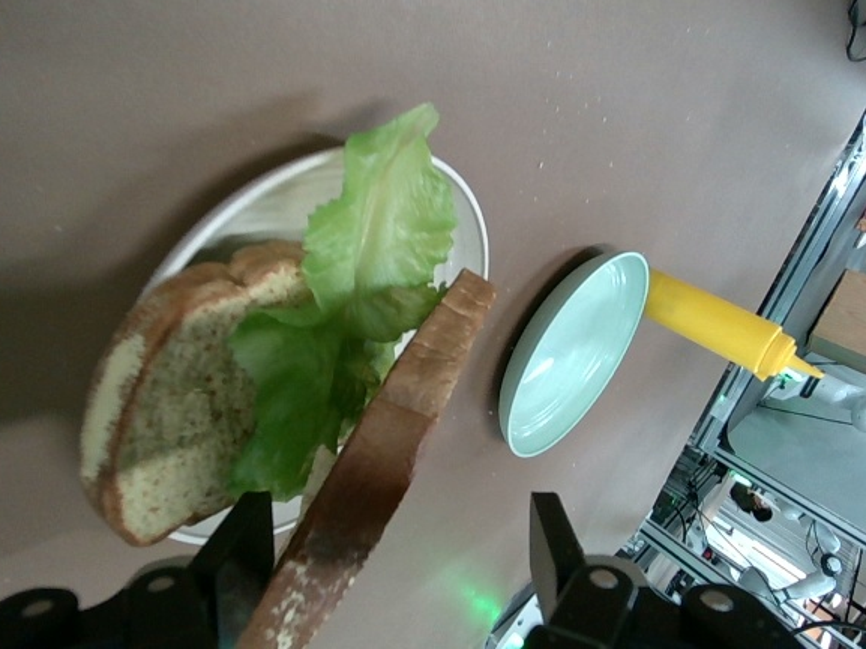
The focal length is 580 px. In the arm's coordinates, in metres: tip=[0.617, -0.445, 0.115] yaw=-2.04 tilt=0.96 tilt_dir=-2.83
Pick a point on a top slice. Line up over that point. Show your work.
Top slice: at (380, 454)
Going straight down, the gripper lands at: (258, 376)
Gap right in the image ≈ -0.001 m
Gap up in the image ≈ 0.027 m (as if seen from straight overhead; perspective puts the point's pixel below the landing spot)
Image right, in the arm's axes = (cos(yaw), sin(yaw)) = (cos(-2.04), sin(-2.04)) = (-0.452, -0.892)
Image up, in the arm's axes = (-sin(yaw), cos(yaw)) = (0.892, -0.452)
Move = gap right × image right + gap up × image up = -0.001 × (-0.452, -0.892) + 0.027 × (0.892, -0.452) = (0.025, -0.011) m
New position = tip + move = (0.617, -0.445) + (0.025, -0.011) = (0.642, -0.456) m
Distance to move = √(0.025² + (-0.011)²) = 0.027 m
Already lined up (within 0.02 m)? 0.027 ≥ 0.02, so no
